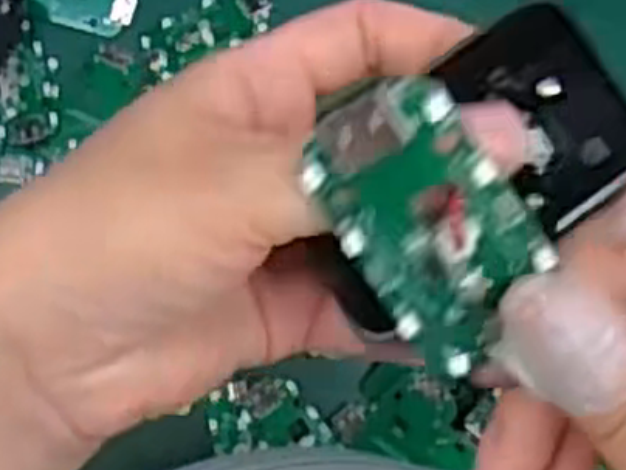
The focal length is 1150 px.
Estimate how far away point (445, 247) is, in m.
0.207
